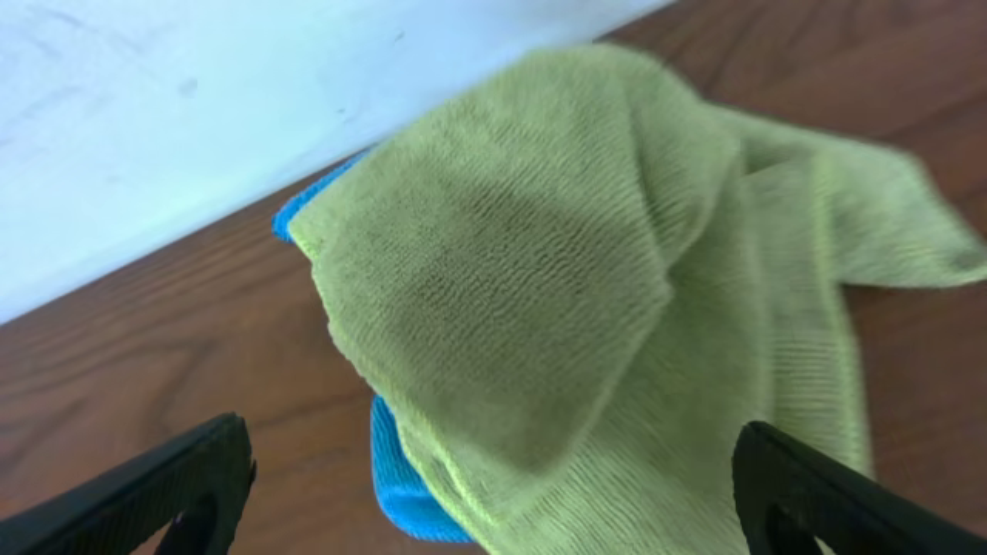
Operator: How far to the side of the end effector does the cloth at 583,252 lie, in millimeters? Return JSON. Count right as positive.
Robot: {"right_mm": 24}
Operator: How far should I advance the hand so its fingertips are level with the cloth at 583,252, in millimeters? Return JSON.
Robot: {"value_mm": 45}
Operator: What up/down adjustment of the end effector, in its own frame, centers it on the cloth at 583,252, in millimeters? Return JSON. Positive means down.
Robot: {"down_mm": -24}
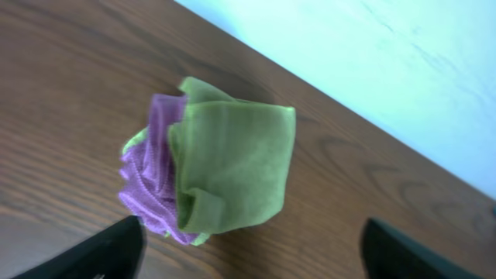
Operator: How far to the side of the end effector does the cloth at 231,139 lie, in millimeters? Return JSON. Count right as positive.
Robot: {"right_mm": -17}
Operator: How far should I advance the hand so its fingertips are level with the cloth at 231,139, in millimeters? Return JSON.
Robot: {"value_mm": 147}
